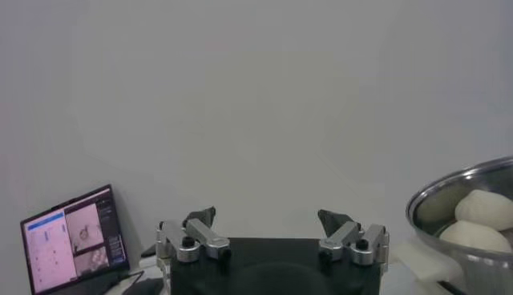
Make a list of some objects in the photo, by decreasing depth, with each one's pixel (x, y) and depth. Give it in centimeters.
1. black laptop: [75, 246], 77.6 cm
2. metal pot: [431, 209], 44.0 cm
3. white bun: [494, 211], 39.2 cm
4. white bun: [464, 233], 34.3 cm

